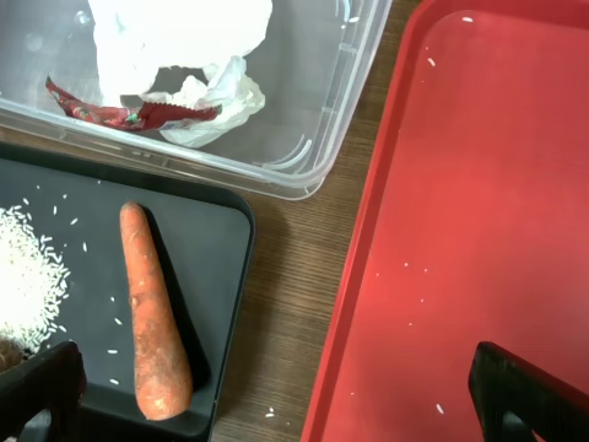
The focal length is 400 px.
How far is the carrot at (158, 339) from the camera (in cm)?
26.2
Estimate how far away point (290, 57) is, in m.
0.286
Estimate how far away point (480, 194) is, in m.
0.270
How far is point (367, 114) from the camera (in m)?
0.283
